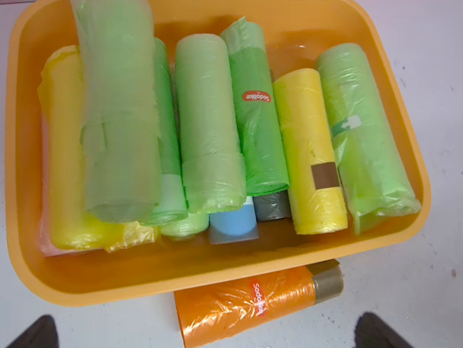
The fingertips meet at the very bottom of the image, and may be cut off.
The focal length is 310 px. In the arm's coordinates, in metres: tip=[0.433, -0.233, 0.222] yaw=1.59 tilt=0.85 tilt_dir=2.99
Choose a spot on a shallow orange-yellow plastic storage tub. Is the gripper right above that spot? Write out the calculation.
Shallow orange-yellow plastic storage tub: pixel (308, 21)
Where the gripper would land: (161, 302)
Gap right in the picture ≈ 0.149 m
Gap up in the picture ≈ 0.275 m
Picture right, in the arm's axes = (cos(yaw), sin(yaw)) = (cos(1.59), sin(1.59)) = (-0.019, 1.000)
Picture up, in the arm's axes = (-sin(yaw), cos(yaw)) = (-1.000, -0.019)
Move = gap right * picture right + gap up * picture up = 0.149 * (-0.019, 1.000) + 0.275 * (-1.000, -0.019) = (-0.278, 0.144) m
Goal = tip + move = (0.433, -0.233) + (-0.278, 0.144) = (0.155, -0.089) m
Distance to move = sqrt((-0.278)^2 + 0.144^2) = 0.313 m
Lined up (within 0.02 m)? 0.313 >= 0.02, so no
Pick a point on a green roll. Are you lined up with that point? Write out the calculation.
Green roll: pixel (243, 36)
Where the gripper would land: (161, 302)
Gap right in the picture ≈ 0.058 m
Gap up in the picture ≈ 0.208 m
Picture right, in the arm's axes = (cos(yaw), sin(yaw)) = (cos(1.59), sin(1.59)) = (-0.019, 1.000)
Picture up, in the arm's axes = (-sin(yaw), cos(yaw)) = (-1.000, -0.019)
Move = gap right * picture right + gap up * picture up = 0.058 * (-0.019, 1.000) + 0.208 * (-1.000, -0.019) = (-0.209, 0.054) m
Goal = tip + move = (0.433, -0.233) + (-0.209, 0.054) = (0.224, -0.179) m
Distance to move = sqrt((-0.209)^2 + 0.054^2) = 0.216 m
Lined up (within 0.02 m)? 0.216 >= 0.02, so no
